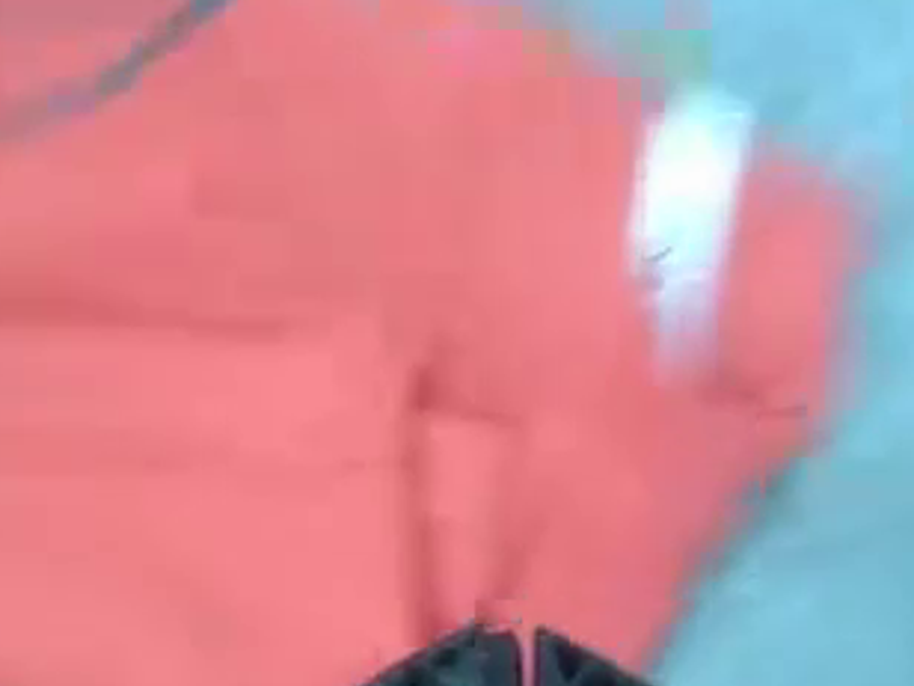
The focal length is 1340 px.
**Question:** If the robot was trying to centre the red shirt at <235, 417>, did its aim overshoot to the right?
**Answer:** Yes.

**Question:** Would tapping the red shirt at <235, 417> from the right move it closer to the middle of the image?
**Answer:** No.

